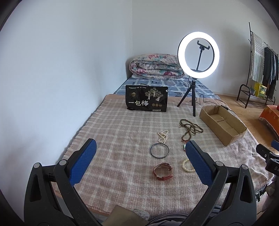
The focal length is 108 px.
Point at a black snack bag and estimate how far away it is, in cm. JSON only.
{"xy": [146, 98], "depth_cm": 59.4}
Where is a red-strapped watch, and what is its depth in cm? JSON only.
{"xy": [163, 171], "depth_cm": 29.6}
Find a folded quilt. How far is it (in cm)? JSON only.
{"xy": [157, 66], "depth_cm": 126.4}
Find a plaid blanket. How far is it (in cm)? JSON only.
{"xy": [122, 139], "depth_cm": 42.5}
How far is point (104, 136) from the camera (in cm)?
43.8
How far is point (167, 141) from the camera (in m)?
0.410
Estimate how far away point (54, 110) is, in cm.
31.2
